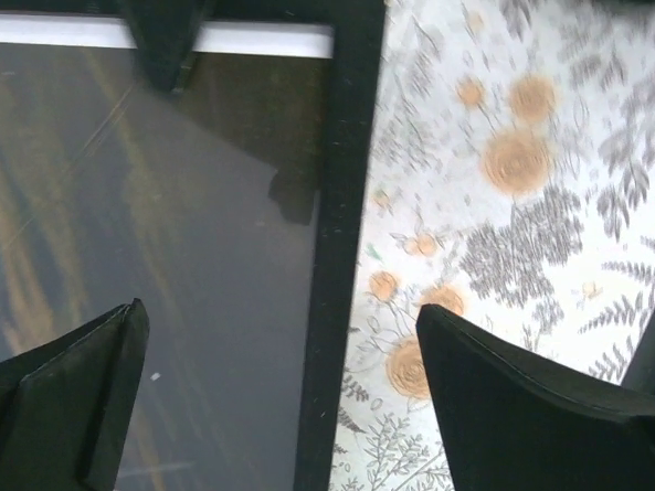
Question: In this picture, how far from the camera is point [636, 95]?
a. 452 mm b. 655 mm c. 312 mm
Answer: c. 312 mm

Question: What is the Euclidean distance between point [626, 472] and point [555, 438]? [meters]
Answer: 0.016 m

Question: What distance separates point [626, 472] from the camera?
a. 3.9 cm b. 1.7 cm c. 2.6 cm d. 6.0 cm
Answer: d. 6.0 cm

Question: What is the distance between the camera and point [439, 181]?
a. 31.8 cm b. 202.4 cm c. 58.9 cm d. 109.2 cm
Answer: a. 31.8 cm

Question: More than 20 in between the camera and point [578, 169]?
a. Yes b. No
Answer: b. No

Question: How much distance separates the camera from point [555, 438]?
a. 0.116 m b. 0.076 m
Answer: b. 0.076 m

